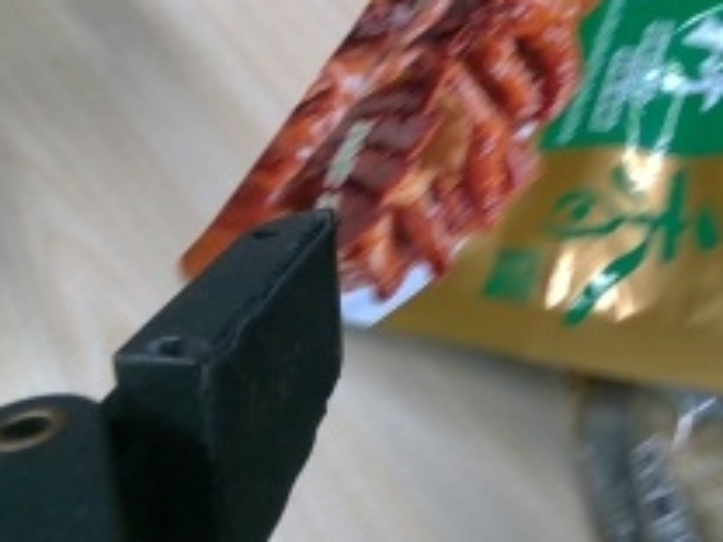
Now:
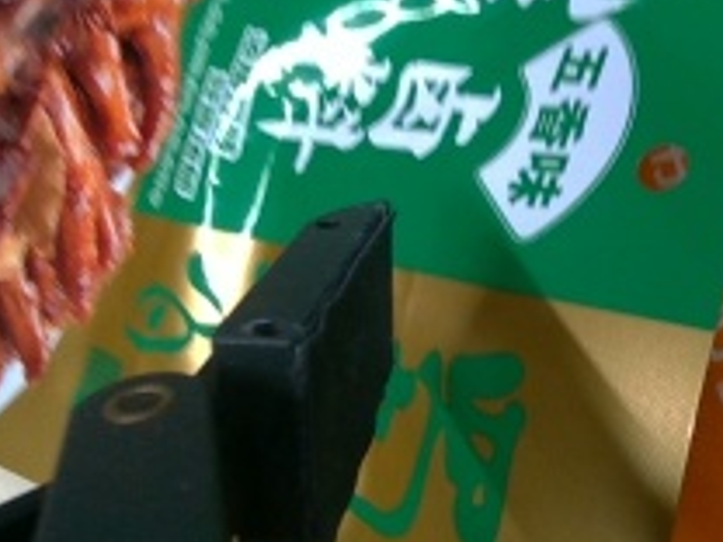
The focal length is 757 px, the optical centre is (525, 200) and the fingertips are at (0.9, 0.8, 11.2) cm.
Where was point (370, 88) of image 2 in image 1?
out of view
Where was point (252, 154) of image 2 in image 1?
[659, 101]
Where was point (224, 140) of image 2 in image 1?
[634, 92]
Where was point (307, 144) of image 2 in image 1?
[714, 90]
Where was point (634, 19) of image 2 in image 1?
out of view
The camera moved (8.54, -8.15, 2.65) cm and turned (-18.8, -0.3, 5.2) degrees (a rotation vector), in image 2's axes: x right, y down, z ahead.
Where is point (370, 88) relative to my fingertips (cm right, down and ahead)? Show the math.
Same point in image 1: out of view, so can't triangulate
Depth ≈ 14.4 cm
Right of the camera = (x - centre x) * depth / focal length = (370 - 525) * 14.4 / 757 = -2.9 cm
Down from the camera = (y - centre y) * depth / focal length = (88 - 200) * 14.4 / 757 = -2.1 cm
From the fingertips = (right, down, depth) - fingertips = (-2.9, -2.1, 14.4) - (0.9, 0.8, 11.2) = (-3.8, -2.9, 3.2) cm
If I closed now, would that point be between the fingertips? no
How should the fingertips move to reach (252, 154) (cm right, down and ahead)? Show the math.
Same point in image 1: (659, 101)
Lens distortion: small
With the camera's turn undone = (659, 101) rotated by (18.8, 0.3, -5.2) degrees = (655, -187)
Shift in x = 655 - 252 = 403 px
Pixels from centre = 655 - 525 = 130 px
Depth = (focal length * move right - pixels from centre * move ahead) / shift = (757 * 8.54 - 130 * 2.65) / 403 = (6464.78 - 344.5) / 403 = 6120.28 / 403 = 15.2 cm
Right of the camera = (x - centre x) * depth / focal length = (252 - 525) * 15.2 / 757 = -5.5 cm
Down from the camera = (y - centre y) * depth / focal length = (154 - 200) * 15.2 / 757 = -0.9 cm
From the fingertips = (right, down, depth) - fingertips = (-5.5, -0.9, 15.2) - (0.9, 0.8, 11.2) = (-6.4, -1.7, 4.0) cm
If I closed now, would that point be between the fingertips? no
